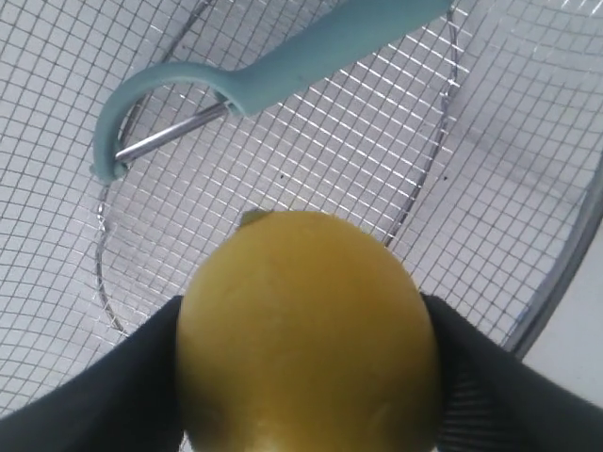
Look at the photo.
Input: What's farther from the viewpoint: the peeler at 274,81 or the lemon at 306,334?
A. the lemon
B. the peeler
Output: B. the peeler
Input: Say which is more distant from the camera: the point at 155,68 or the point at 530,315.
A. the point at 530,315
B. the point at 155,68
Output: B. the point at 155,68
Input: Please report the distance between the lens and the point at 68,94.
A. 39.1 centimeters
B. 8.8 centimeters
C. 18.6 centimeters
D. 82.4 centimeters
Output: C. 18.6 centimeters
Input: Which is at less depth: the point at 112,370 or the point at 519,63?
A. the point at 519,63
B. the point at 112,370
Output: B. the point at 112,370
Input: Find the distance between the point at 427,57 and the camera.
A. 102.9 centimeters
B. 59.3 centimeters
C. 34.2 centimeters
D. 19.7 centimeters
Output: D. 19.7 centimeters
Input: From where this photo was taken, how far away is the point at 323,43?
A. 17.9 centimeters
B. 8.7 centimeters
Output: A. 17.9 centimeters
